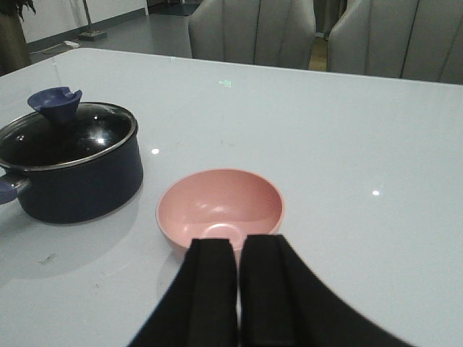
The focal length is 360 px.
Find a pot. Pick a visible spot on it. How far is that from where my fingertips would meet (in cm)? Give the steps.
Where the fingertips would meet: pixel (238, 262), depth ≈ 11.7 cm
Pot: pixel (71, 162), depth ≈ 39.1 cm
Forward = object depth − fingertip depth = 39.1 − 11.7 = 27.4 cm
Right of the fingertips ≈ -17.5 cm
Down from the fingertips ≈ -3.5 cm
Straight-line distance = √(forward² + right² + down²) = √(27.4² + (-17.5)² + (-3.5)²) = 32.7 cm
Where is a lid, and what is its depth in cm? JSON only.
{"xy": [36, 144], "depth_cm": 42.2}
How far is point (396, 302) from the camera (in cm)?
34.1
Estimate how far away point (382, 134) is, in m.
0.618
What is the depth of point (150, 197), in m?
0.482
